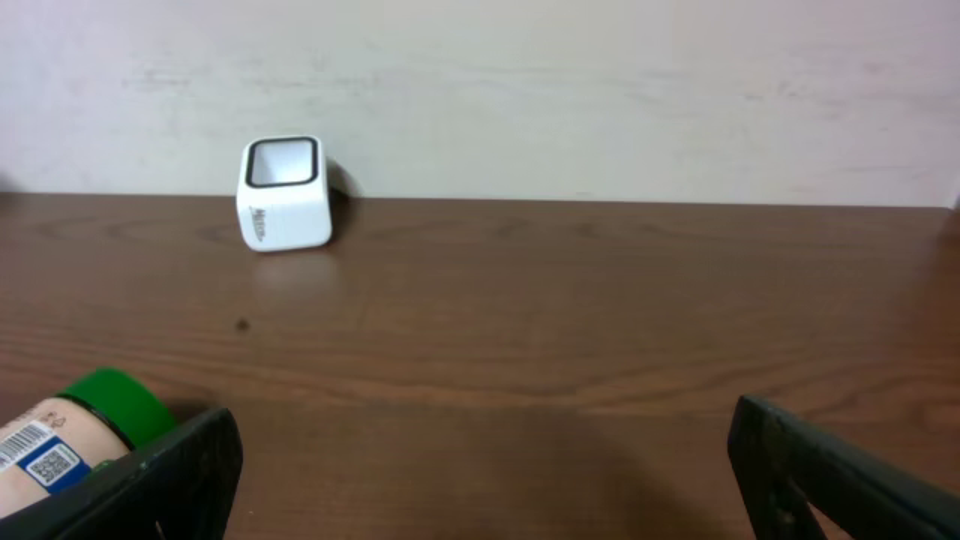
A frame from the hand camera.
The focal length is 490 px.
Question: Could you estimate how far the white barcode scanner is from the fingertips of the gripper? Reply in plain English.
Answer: Around 43.6 centimeters to the white barcode scanner.

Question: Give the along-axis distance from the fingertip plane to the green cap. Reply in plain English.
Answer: About 12.2 centimeters along the axis.

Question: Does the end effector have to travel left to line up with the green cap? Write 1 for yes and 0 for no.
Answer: 1

